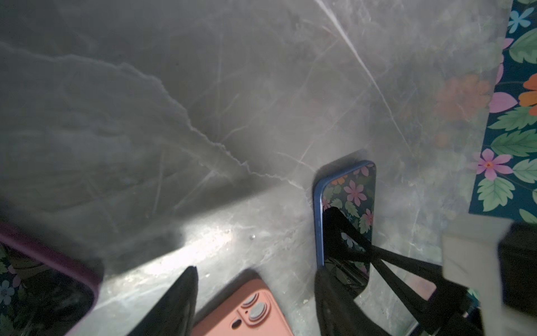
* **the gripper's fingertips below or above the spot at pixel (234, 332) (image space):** above
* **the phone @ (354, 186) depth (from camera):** 17.3 cm
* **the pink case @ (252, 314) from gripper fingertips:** 7.7 cm
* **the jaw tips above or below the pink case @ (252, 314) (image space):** above
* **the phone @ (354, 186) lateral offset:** 9.1 cm to the right
